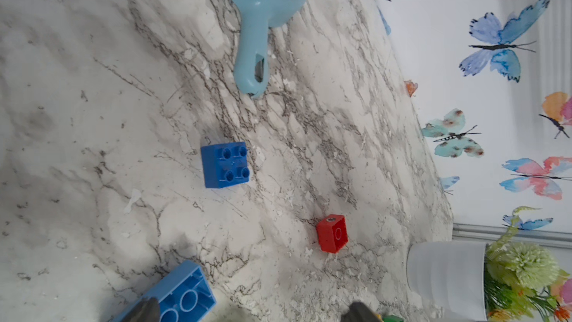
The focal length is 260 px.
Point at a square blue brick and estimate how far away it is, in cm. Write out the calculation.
Pixel: (225, 165)
Opposite edges: (202, 168), (247, 162)
Apparent size = √((247 - 202)² + (168 - 162)²) = 45 px
True size ≈ 3.6 cm
Depth = focal length · true size / apparent size = 260 · 3.6 / 45 = 20.8 cm
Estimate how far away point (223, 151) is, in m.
0.194
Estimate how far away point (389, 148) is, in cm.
46.9
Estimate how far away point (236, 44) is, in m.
0.239
